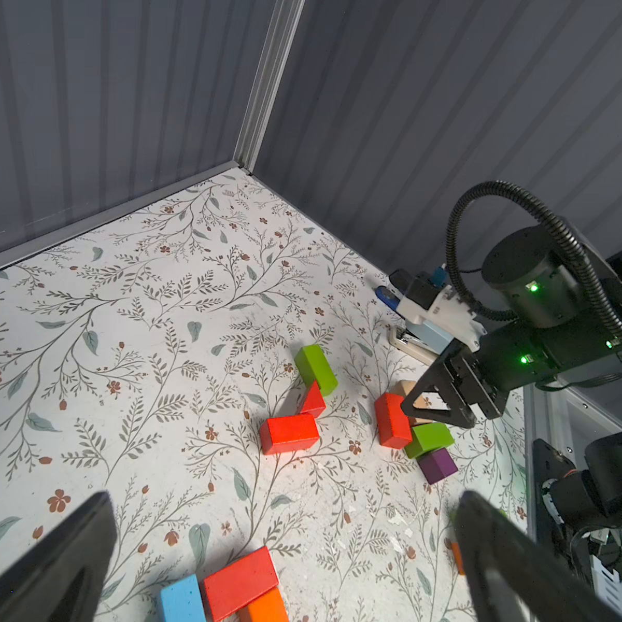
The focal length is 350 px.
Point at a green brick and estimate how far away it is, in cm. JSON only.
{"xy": [312, 364], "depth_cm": 45.3}
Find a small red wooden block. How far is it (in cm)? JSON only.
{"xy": [392, 422], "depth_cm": 44.2}
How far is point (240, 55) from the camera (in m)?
0.613
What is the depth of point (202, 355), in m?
0.434
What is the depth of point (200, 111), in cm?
61.0
